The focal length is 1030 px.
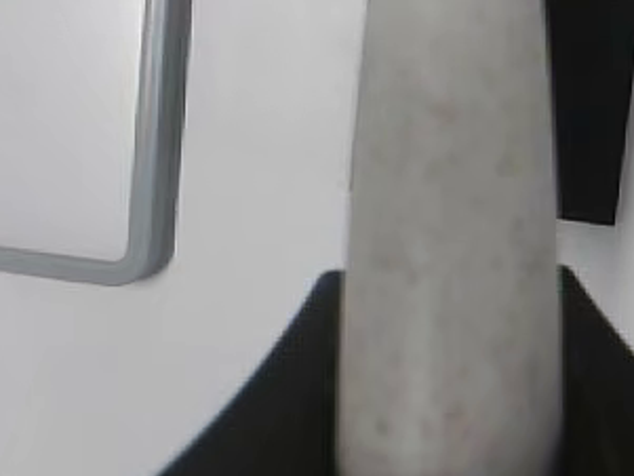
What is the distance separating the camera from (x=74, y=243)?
1.095 feet

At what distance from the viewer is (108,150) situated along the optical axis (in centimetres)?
32.4

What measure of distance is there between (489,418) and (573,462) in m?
0.010

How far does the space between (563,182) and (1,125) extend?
172mm

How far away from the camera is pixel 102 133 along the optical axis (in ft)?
1.062

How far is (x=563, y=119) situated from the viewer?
0.939 feet

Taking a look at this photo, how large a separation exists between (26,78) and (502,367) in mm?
269

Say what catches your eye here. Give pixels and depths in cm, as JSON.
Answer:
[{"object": "knife", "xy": [445, 93], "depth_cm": 8.6}]

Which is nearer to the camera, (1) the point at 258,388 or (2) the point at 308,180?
(1) the point at 258,388

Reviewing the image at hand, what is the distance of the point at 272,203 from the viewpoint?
320 mm

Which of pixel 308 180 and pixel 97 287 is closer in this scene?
pixel 308 180

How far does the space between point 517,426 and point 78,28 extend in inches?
10.27

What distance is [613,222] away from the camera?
0.951ft

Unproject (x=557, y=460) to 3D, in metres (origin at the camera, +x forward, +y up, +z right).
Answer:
(0.089, -0.019, 0.021)

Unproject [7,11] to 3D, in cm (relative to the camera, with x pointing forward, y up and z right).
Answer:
(32.3, 6.9, -9.2)

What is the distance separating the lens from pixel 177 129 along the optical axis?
0.323 metres

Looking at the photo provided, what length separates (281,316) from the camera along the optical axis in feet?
1.072

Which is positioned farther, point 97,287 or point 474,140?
point 97,287
